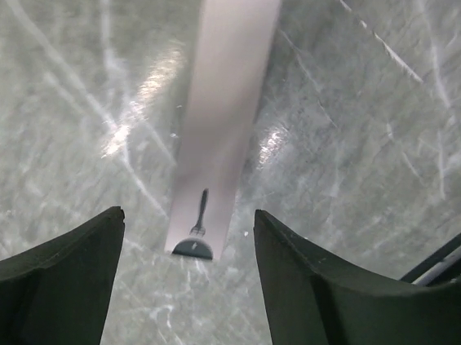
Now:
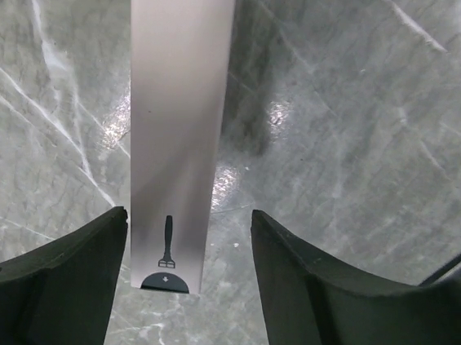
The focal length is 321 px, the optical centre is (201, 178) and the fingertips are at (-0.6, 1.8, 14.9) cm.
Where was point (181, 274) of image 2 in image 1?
[207, 241]
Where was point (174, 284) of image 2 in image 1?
[201, 251]
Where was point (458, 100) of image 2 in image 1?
[433, 122]
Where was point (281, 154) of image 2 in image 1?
[290, 156]
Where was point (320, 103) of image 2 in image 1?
[324, 115]
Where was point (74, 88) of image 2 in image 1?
[126, 88]
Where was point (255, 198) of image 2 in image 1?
[266, 192]
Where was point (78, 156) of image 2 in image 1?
[120, 145]
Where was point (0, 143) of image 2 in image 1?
[55, 129]
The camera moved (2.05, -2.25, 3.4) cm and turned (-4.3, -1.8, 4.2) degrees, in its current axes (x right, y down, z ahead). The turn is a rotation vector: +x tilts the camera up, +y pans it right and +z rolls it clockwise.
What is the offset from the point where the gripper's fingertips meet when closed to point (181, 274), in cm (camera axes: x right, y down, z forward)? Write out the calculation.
Match in image 1: (207, 241)
Lens distortion: small
With the camera's turn undone = (207, 241) rotated by (4.3, 1.8, -4.2) degrees = (221, 215)
Disparity in y = 215 - 274 = -59 px
Pixels from centre = 215 - 178 = 37 px
Depth = (focal length × move down - pixels from centre × move ahead) / disparity = (321 × (-2.25) - 37 × 3.4) / (-59) = (-722.25 - 125.8) / (-59) = -848.05 / (-59) = 14.4 cm
Right of the camera = (x - centre x) × depth / focal length = (181 - 201) × 14.4 / 321 = -0.9 cm
Down from the camera = (y - centre y) × depth / focal length = (274 - 178) × 14.4 / 321 = 4.3 cm
From the fingertips = (right, down, depth) - fingertips = (-0.9, 4.3, 14.4) - (-0.6, 1.8, 14.9) = (-0.3, 2.5, -0.5) cm
Is that point where the fingertips would close? maybe
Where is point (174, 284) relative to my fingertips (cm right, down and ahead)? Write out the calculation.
Match in image 1: (201, 251)
Lens distortion: small
With the camera's turn undone = (201, 251) rotated by (4.3, 1.8, -4.2) degrees = (215, 226)
Disparity in y = 226 - 284 = -58 px
Pixels from centre = 226 - 178 = 48 px
Depth = (focal length × move down - pixels from centre × move ahead) / disparity = (321 × (-2.25) - 48 × 3.4) / (-58) = (-722.25 - 163.2) / (-58) = -885.45 / (-58) = 15.3 cm
Right of the camera = (x - centre x) × depth / focal length = (174 - 201) × 15.3 / 321 = -1.3 cm
Down from the camera = (y - centre y) × depth / focal length = (284 - 178) × 15.3 / 321 = 5.1 cm
From the fingertips = (right, down, depth) - fingertips = (-1.3, 5.1, 15.3) - (-0.6, 1.8, 14.9) = (-0.7, 3.3, 0.4) cm
Is that point where the fingertips would close? no
